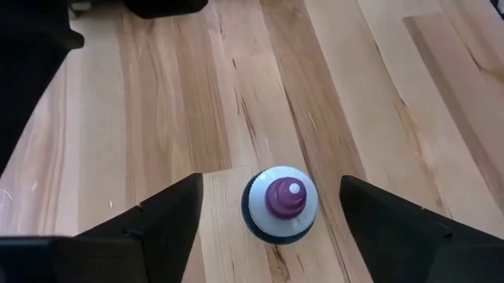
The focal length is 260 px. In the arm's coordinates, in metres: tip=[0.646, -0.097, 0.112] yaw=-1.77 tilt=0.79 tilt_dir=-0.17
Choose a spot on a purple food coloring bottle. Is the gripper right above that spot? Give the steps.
Purple food coloring bottle: at (280, 206)
Where the gripper would land: (277, 187)
Error right in the picture ≈ 0.000 m
Error up in the picture ≈ -0.010 m
Picture right, in the arm's axes = (cos(yaw), sin(yaw)) = (cos(-1.77), sin(-1.77)) = (-0.198, -0.980)
Picture up, in the arm's axes = (-sin(yaw), cos(yaw)) = (0.980, -0.198)
Move = error right × picture right + error up × picture up = 0.000 × (-0.198, -0.980) + (-0.010) × (0.980, -0.198) = (-0.010, 0.002) m
Goal = tip + move = (0.646, -0.097) + (-0.010, 0.002) = (0.636, -0.095) m
Distance to move = √((-0.010)² + 0.002²) = 0.010 m
Lined up (within 0.02 m)? 0.010 < 0.02, so yes
